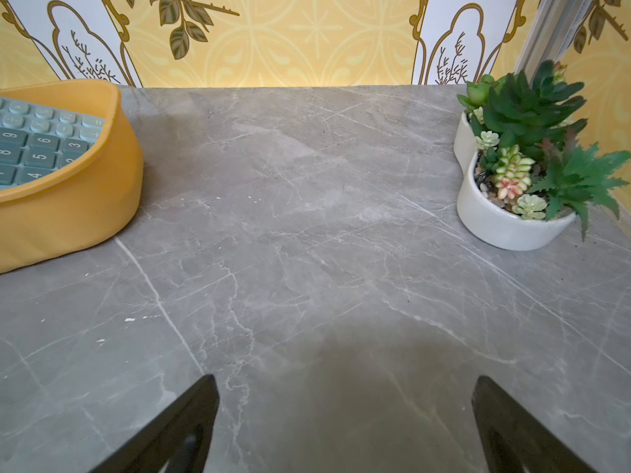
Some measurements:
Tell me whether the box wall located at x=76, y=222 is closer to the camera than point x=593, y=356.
no
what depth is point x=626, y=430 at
133 millimetres
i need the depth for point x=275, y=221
244 millimetres
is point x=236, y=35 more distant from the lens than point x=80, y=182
yes
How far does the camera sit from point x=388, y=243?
222 millimetres
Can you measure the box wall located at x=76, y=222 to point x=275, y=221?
143 millimetres
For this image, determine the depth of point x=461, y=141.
269 millimetres
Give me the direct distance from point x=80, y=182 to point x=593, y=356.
359 millimetres
